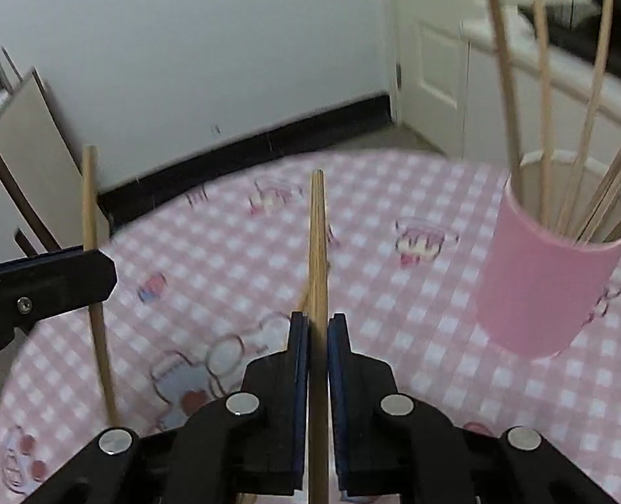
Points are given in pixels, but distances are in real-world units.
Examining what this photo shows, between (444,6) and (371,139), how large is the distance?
0.685m

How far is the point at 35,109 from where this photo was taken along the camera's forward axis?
1.031 metres

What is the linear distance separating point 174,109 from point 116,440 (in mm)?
1590

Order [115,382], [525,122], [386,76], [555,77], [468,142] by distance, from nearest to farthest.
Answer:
[115,382] < [555,77] < [525,122] < [468,142] < [386,76]

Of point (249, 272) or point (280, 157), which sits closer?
point (249, 272)

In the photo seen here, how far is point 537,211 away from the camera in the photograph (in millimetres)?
230

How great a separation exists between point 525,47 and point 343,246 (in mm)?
374

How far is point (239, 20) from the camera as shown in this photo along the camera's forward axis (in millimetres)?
1321

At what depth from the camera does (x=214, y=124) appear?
1570 millimetres

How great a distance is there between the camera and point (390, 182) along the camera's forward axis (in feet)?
1.249

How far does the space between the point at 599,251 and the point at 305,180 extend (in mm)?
290

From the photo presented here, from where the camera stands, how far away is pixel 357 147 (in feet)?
5.493

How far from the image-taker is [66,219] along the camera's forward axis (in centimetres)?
110.9

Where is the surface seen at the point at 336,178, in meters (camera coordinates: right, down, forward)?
(0.026, -0.071, 0.397)

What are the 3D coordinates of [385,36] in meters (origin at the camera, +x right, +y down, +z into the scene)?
(0.317, -0.900, 1.536)

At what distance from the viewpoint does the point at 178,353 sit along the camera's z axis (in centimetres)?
28.2

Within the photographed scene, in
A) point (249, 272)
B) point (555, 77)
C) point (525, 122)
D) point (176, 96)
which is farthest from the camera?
point (176, 96)

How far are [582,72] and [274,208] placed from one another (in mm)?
395

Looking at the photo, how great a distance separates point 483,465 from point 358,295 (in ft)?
0.760

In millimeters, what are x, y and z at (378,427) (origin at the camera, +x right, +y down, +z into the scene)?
(14, 36, 78)

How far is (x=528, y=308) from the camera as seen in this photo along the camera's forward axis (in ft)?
0.684

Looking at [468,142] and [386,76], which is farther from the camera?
[386,76]
